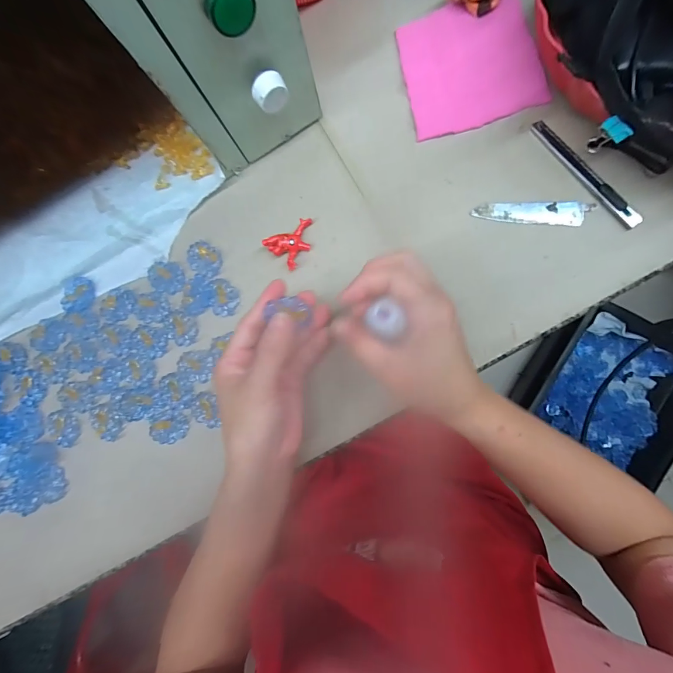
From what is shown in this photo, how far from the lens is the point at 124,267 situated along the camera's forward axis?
1.152 feet

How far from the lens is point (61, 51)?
298 millimetres

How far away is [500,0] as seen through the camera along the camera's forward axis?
1.043ft

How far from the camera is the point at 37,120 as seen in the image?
317mm

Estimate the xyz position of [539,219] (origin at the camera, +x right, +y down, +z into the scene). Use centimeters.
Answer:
(18.3, -10.5, 31.3)

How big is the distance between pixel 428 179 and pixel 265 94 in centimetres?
15.7

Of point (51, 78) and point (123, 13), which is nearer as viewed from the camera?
point (123, 13)

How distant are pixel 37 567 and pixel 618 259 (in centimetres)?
72.3

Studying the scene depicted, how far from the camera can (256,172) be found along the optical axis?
1.117ft

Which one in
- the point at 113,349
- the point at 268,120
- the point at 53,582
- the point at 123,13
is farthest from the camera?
the point at 53,582

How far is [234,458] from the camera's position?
245 mm

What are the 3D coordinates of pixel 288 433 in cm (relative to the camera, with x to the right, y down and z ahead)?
(-3.5, 7.1, 25.4)

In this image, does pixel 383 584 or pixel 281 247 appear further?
pixel 281 247

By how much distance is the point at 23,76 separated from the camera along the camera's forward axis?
0.977ft

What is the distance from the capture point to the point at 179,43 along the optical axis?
8.41 inches

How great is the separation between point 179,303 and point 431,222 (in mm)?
254

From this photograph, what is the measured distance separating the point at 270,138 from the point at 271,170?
0.089ft

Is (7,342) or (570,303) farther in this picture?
(7,342)

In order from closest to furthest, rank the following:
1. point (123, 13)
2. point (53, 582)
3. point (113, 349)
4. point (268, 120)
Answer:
point (123, 13)
point (268, 120)
point (113, 349)
point (53, 582)

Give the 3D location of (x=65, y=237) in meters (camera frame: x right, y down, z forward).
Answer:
(-0.268, -0.097, 0.343)

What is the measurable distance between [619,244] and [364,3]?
12.96 inches

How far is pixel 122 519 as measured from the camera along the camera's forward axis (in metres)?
0.529

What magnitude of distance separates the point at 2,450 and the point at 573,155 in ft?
1.977
